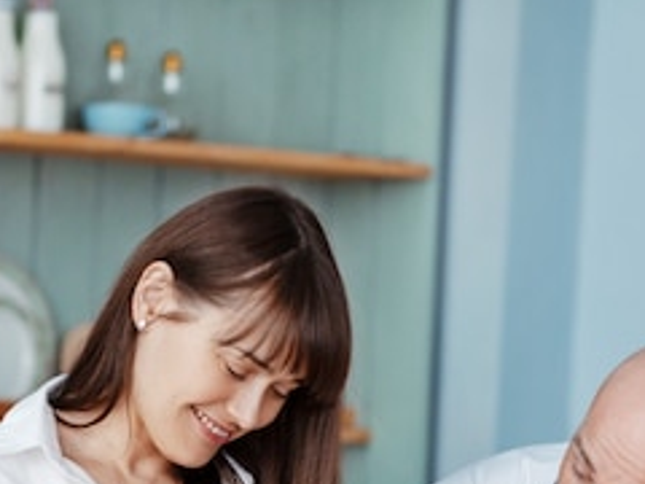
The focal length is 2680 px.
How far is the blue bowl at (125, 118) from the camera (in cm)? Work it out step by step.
Edges: (81, 115), (160, 119)
True span ≈ 13.1 cm
Apparent span = √((160 - 81)² + (119 - 115)²) = 79 px
Distance from the camera = focal length × true span / apparent span = 2680 × 13.1 / 79 = 444.4 cm
